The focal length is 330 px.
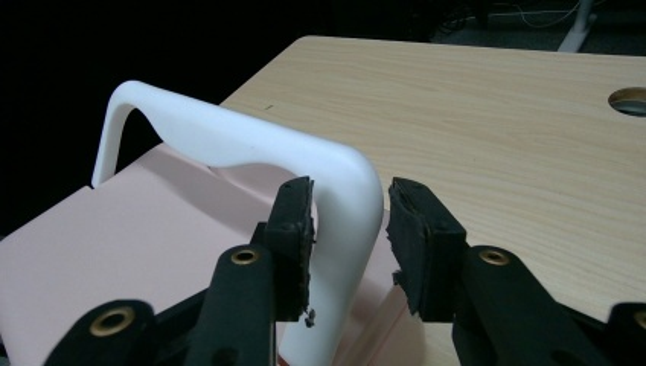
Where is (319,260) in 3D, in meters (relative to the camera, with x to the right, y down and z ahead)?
(-0.001, 0.026, 0.113)

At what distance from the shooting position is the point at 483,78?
17.05 inches

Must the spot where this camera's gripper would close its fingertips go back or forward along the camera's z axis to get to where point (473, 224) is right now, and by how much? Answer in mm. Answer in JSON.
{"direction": "forward", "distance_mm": 191}

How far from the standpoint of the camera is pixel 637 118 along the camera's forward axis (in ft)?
1.077

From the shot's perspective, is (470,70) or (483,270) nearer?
(483,270)

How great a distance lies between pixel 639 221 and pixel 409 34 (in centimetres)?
153.6

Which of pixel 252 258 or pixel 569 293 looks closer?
pixel 252 258

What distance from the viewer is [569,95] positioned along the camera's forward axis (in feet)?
1.225

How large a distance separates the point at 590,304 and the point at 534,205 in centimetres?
9.2

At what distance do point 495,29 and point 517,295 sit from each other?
1.947 m

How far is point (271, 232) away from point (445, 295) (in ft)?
0.137

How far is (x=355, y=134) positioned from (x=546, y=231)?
23.4 centimetres

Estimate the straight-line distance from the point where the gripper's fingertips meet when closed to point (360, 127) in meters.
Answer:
0.339

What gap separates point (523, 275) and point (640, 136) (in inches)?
14.65

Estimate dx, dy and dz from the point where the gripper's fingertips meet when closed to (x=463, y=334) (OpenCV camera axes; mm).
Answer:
(21, 24, -43)

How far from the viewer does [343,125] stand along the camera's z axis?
450 millimetres

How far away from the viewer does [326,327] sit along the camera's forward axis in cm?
11.9

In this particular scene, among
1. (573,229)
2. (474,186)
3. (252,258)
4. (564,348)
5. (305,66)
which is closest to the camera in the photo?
(564,348)

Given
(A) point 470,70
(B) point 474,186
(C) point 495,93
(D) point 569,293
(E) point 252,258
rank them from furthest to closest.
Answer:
(A) point 470,70 → (C) point 495,93 → (B) point 474,186 → (D) point 569,293 → (E) point 252,258

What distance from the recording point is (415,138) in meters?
0.397

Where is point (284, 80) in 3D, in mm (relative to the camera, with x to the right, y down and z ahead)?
(-66, -181, 579)

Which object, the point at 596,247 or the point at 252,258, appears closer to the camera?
the point at 252,258

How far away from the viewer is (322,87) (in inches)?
20.78

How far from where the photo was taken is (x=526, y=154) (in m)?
0.337

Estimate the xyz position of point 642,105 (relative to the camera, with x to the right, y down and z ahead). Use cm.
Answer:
(34.9, -8.4, 35.8)

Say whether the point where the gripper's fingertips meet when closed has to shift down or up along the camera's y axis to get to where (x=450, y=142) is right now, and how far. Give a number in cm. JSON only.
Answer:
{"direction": "up", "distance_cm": 5.5}

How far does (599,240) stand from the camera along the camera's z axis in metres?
0.264
